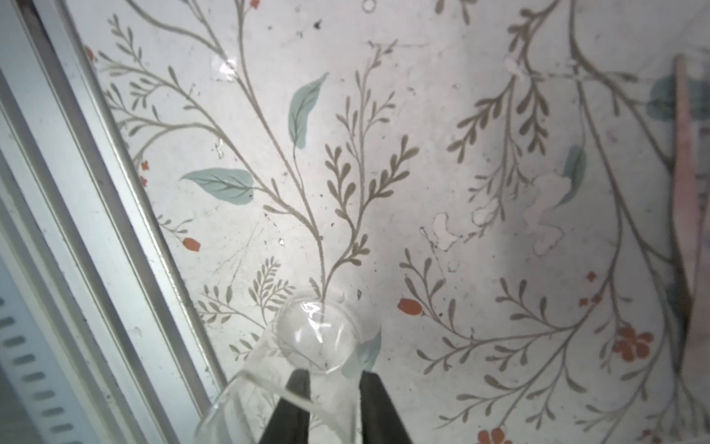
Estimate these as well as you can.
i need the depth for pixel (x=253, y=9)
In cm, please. 10.9 centimeters
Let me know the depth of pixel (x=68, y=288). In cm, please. 13.9 centimeters
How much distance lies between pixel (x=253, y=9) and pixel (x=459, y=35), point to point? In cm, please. 7.8 centimeters
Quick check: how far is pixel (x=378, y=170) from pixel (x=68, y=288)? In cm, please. 16.9 centimeters
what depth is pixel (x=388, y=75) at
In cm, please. 11.2 centimeters
